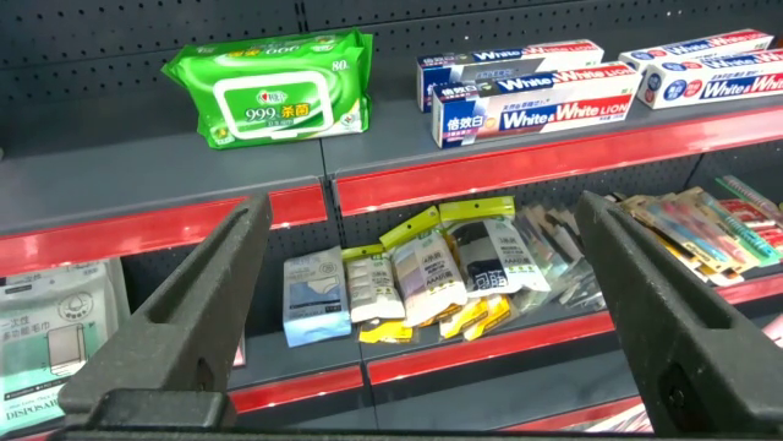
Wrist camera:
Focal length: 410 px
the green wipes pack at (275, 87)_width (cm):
11
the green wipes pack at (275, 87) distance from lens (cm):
42
